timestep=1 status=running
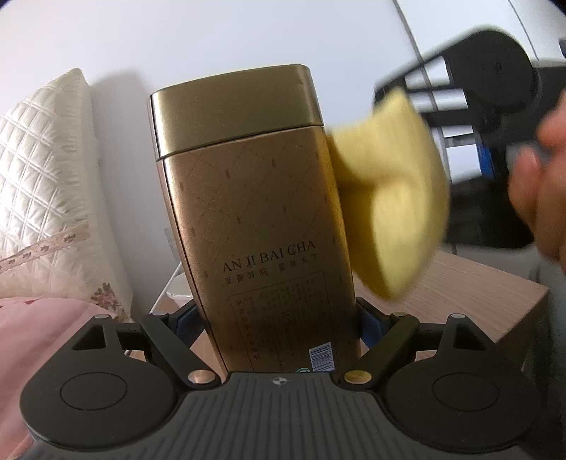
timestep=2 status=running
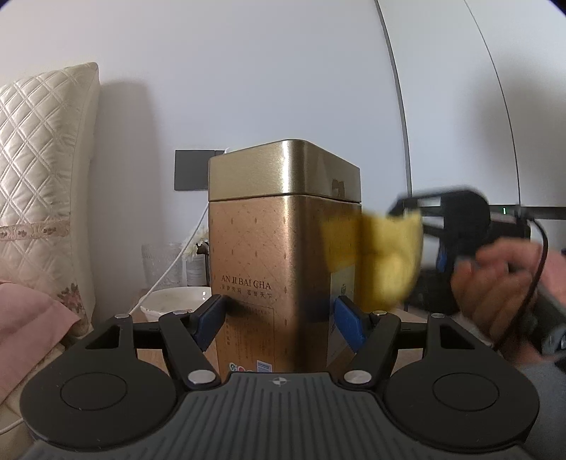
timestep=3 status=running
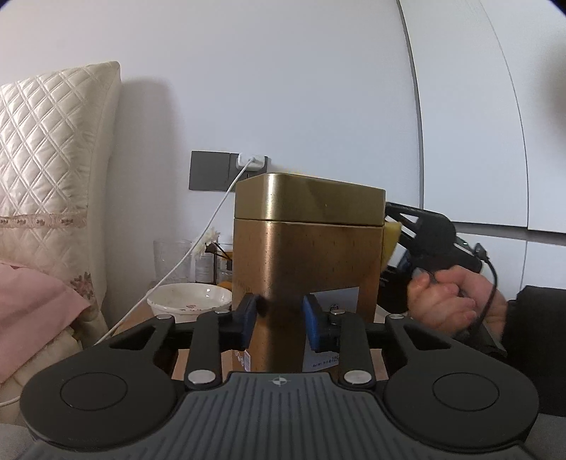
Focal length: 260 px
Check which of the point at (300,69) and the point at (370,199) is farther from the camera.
point at (300,69)
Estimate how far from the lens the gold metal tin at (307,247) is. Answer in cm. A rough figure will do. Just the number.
14
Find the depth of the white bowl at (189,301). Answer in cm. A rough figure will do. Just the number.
42
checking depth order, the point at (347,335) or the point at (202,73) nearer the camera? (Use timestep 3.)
point at (347,335)
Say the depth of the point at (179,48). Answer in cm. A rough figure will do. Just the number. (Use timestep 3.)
51
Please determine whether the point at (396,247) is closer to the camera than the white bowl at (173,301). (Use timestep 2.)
Yep
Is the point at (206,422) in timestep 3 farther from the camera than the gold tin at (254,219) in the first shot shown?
Nope
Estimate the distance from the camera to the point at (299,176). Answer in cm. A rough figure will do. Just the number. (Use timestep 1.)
9
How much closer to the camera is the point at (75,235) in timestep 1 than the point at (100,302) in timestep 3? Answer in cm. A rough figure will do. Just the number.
9
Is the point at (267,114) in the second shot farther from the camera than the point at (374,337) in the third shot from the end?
Yep
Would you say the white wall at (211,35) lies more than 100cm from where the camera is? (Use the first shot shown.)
Nope
